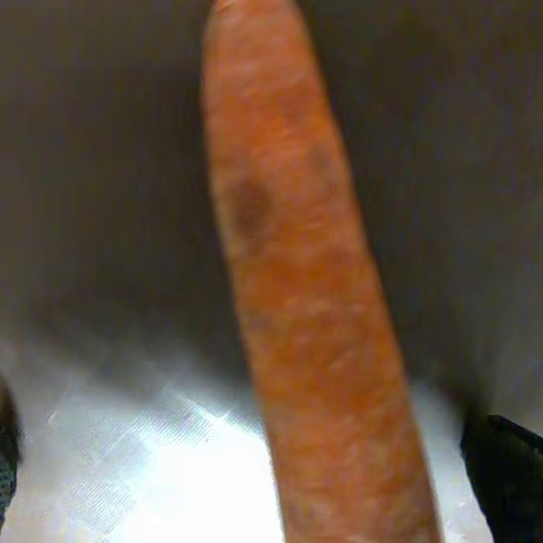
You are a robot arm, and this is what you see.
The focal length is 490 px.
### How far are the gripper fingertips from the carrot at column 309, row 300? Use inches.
about 1.7 inches

